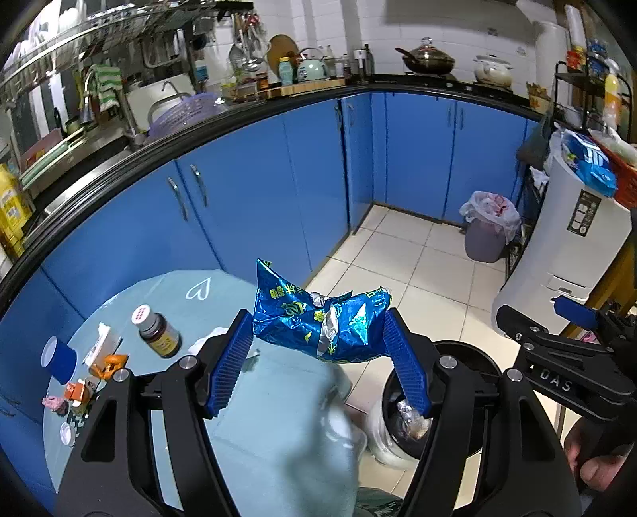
From where this photo was taken, how far away is the point at (119,217)? Give it in mm. A rough figure will do. Leave out the unit. Answer: 365
From where this photo was taken, how far away is the desk at (278,437)? Give it in mm. A rough figure will do. Leave out the unit. Answer: 184
From where this photo was taken, how far away is the bottle at (157,333)? Give it in mm. A rough figure will do. Leave out the unit. Answer: 238
From where this photo was taken, how far away is the blue snack bag at (318,323)? Give it in mm. A rough figure will do. Leave out the unit. Answer: 109
From where this photo was taken, how far away is the point at (168,175)? Give it in mm. A rough figure will do. Leave out the unit. Answer: 437
From where this photo was taken, how far away is the point at (136,317)? Give it in mm. A rough figure will do. Leave out the unit. Answer: 227
